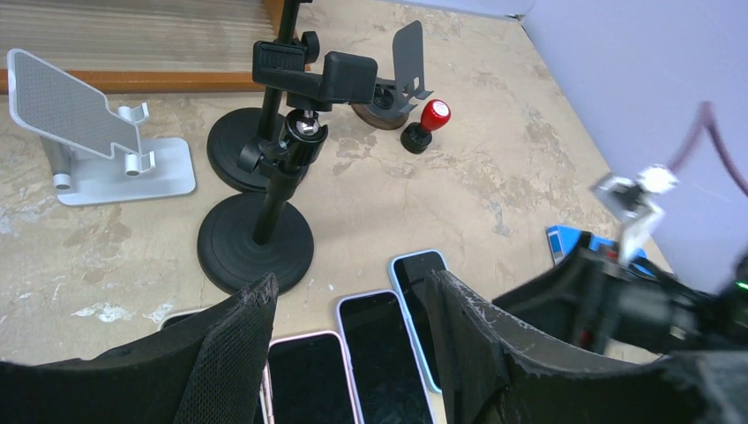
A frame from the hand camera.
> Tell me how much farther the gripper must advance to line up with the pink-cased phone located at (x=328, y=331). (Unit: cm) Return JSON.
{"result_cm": 8.4}
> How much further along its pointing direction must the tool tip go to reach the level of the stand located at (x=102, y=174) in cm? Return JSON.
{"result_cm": 18.2}
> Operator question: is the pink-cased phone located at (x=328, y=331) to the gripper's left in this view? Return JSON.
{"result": true}
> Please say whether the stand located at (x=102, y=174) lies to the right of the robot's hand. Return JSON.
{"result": false}
